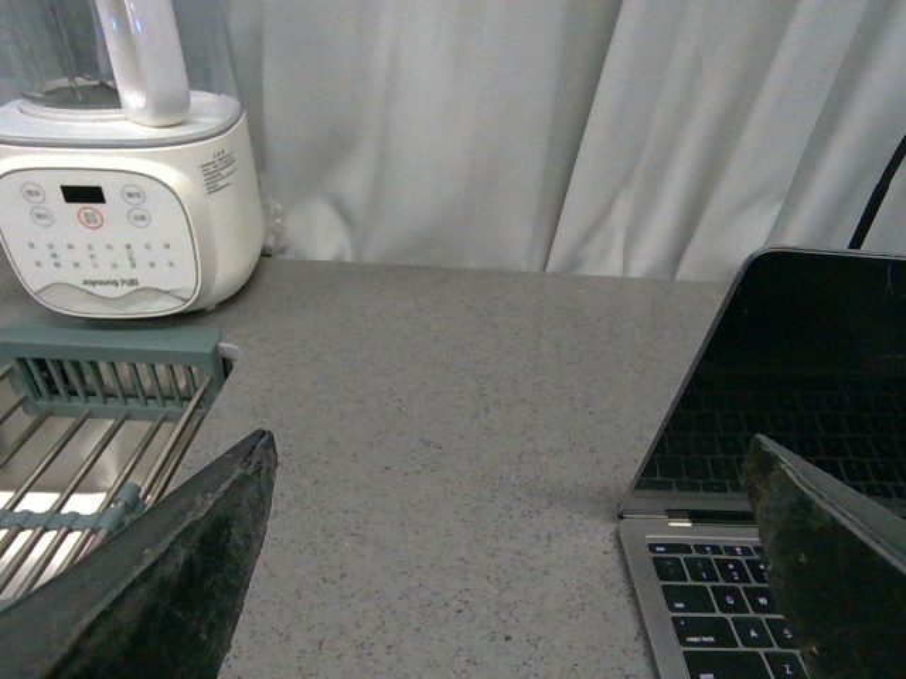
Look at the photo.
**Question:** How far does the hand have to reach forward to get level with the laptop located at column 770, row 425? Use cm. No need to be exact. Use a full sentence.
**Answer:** Counting only the direction the gripper points, the laptop located at column 770, row 425 is ahead of the jaw tips by 15 centimeters.

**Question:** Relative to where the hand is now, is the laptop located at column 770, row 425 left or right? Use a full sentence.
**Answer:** Measured against the claw, the laptop located at column 770, row 425 lies right.

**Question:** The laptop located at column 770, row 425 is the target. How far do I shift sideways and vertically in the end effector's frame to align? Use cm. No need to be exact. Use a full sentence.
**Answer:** The sideways and vertical offset from the gripper's axis to the laptop located at column 770, row 425 is 15 centimeters to the right and 11 centimeters down.

